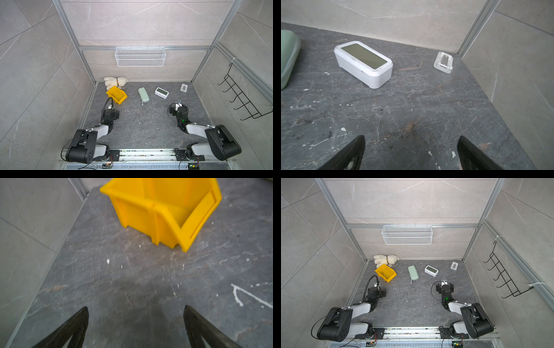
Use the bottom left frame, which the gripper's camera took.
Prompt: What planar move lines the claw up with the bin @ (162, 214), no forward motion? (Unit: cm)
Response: right by 3.3cm, up by 8.3cm

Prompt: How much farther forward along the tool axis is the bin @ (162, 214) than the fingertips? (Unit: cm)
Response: 6.8cm

